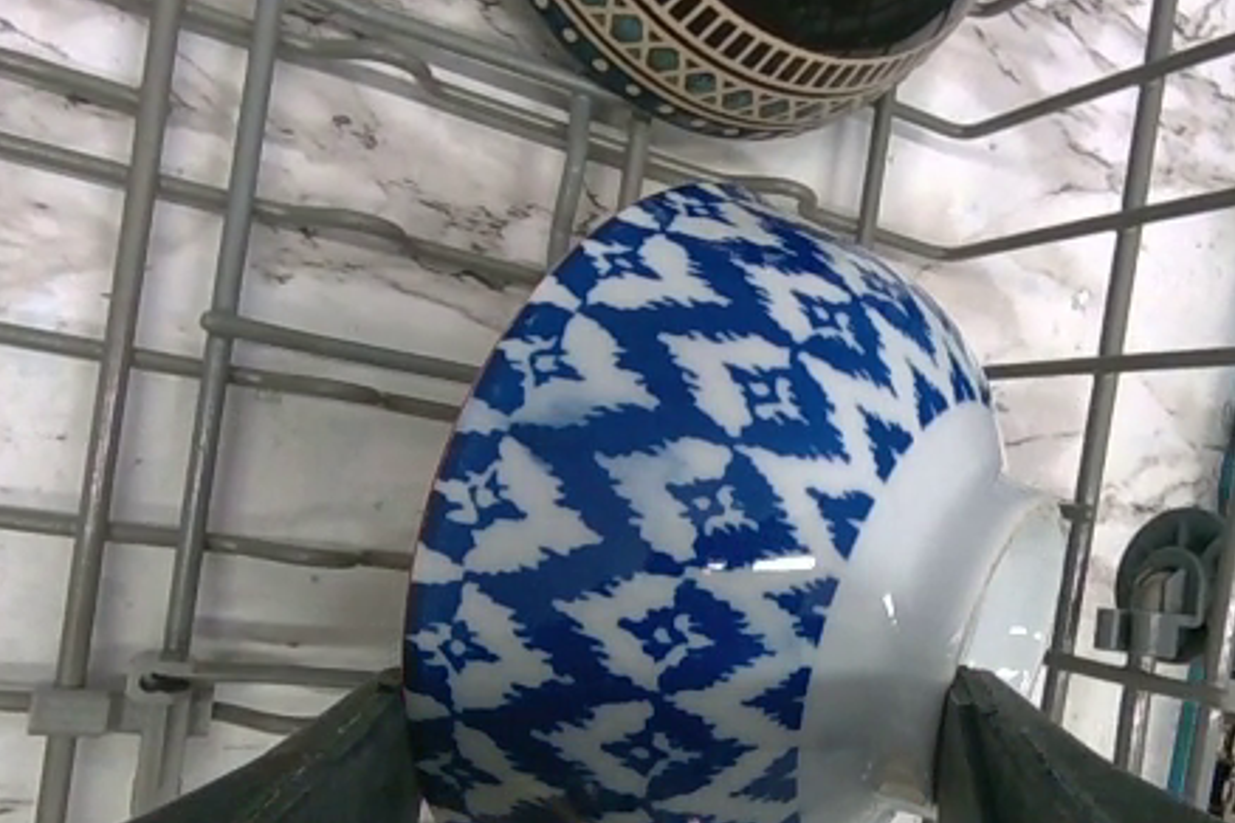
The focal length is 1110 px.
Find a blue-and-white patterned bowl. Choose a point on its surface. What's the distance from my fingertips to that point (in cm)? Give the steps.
Where the fingertips would meet: pixel (698, 697), depth: about 14.9 cm
Blue-and-white patterned bowl: pixel (723, 536), depth: about 12.1 cm
Ahead = object depth - fingertip depth = 12.1 - 14.9 = -2.8 cm
Right of the fingertips: about 0.4 cm
Down from the fingertips: about -2.1 cm
Distance = sqrt(ahead^2 + right^2 + down^2) = sqrt((-2.8)^2 + 0.4^2 + (-2.1)^2) = 3.5 cm
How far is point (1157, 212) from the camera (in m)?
0.21
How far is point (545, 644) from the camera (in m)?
0.12
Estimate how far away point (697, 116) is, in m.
0.21
